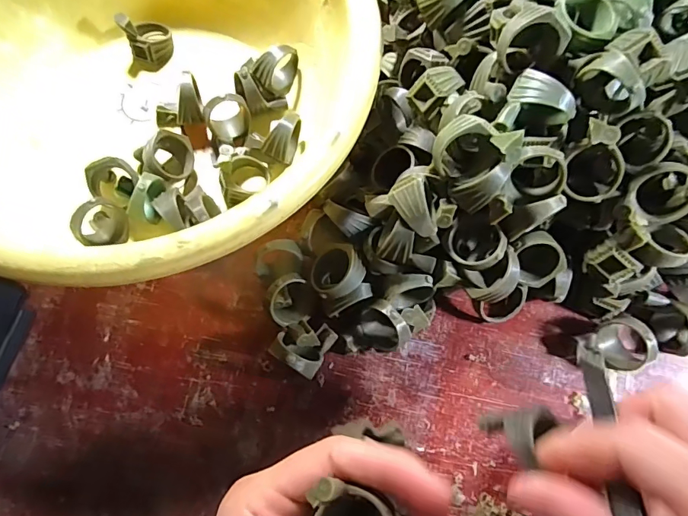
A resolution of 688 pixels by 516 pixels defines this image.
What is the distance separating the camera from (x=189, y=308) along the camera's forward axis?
0.230 m

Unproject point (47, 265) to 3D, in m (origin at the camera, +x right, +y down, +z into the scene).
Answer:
(-0.107, 0.003, 0.153)

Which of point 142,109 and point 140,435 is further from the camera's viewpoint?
point 142,109

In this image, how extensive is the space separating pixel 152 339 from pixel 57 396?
5.2cm

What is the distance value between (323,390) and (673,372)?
7.16 inches

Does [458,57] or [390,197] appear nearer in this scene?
[390,197]

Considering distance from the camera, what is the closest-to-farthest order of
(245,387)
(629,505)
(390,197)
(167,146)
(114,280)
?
1. (629,505)
2. (114,280)
3. (390,197)
4. (245,387)
5. (167,146)

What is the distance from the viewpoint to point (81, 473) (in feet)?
0.653

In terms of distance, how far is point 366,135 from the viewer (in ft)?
0.768

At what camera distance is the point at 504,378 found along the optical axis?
228 mm

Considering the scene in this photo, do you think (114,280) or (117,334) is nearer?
(114,280)

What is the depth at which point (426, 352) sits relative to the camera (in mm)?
229

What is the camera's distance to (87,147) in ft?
1.002

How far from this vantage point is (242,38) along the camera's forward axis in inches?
11.64

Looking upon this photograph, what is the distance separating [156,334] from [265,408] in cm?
6.9

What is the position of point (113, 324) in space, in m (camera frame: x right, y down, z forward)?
(-0.122, 0.035, 0.224)

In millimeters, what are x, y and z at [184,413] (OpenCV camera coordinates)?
(-79, 77, 211)

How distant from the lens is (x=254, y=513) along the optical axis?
0.149 metres

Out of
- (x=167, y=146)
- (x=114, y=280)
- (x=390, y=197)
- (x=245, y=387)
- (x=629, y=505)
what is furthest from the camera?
(x=167, y=146)

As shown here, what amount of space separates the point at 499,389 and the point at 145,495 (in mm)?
180

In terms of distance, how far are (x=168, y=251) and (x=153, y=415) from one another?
10.0 cm

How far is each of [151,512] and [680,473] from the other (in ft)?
0.669

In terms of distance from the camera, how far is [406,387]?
0.223m
